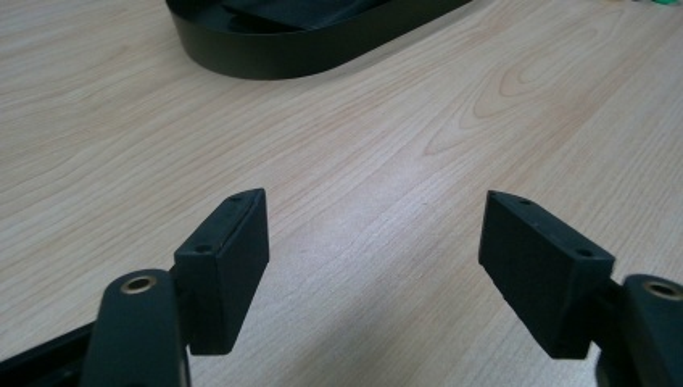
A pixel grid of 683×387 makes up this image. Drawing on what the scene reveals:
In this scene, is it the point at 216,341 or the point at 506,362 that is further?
the point at 506,362

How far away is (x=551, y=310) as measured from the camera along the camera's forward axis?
2.82 inches

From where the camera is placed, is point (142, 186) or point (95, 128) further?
point (95, 128)

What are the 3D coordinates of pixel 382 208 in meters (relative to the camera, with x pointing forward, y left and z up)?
(0.164, -0.019, -0.007)

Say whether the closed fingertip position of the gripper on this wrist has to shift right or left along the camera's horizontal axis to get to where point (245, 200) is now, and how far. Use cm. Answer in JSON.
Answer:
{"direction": "left", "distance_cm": 3.5}

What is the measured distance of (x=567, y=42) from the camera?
0.257m

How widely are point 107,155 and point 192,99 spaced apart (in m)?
0.059

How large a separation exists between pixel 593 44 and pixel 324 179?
0.234m

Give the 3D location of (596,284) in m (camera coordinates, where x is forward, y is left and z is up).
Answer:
(0.066, -0.049, -0.017)

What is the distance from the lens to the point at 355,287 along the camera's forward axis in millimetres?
140

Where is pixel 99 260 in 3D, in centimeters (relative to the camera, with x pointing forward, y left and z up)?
(14.7, 10.3, -2.8)

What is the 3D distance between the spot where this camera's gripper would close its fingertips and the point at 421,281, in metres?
0.045

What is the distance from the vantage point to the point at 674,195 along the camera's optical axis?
0.167m

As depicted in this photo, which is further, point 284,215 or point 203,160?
point 203,160

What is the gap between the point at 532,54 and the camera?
0.248 m

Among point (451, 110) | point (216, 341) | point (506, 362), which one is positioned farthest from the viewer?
point (451, 110)

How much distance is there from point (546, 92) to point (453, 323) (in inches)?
6.62

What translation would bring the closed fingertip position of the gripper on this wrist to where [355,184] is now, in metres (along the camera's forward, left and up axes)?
(0.060, 0.003, 0.012)

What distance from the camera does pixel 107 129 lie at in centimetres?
20.0

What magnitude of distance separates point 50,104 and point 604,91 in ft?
1.137

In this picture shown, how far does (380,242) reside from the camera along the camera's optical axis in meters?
0.153

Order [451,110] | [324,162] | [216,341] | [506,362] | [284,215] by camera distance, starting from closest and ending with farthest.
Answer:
[216,341], [506,362], [284,215], [324,162], [451,110]

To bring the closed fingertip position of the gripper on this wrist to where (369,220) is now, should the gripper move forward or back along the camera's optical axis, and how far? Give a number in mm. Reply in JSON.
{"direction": "forward", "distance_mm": 47}

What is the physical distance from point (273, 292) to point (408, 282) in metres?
0.054

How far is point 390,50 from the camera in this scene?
0.251 metres

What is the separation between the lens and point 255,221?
3.49 inches

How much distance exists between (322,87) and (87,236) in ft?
0.494
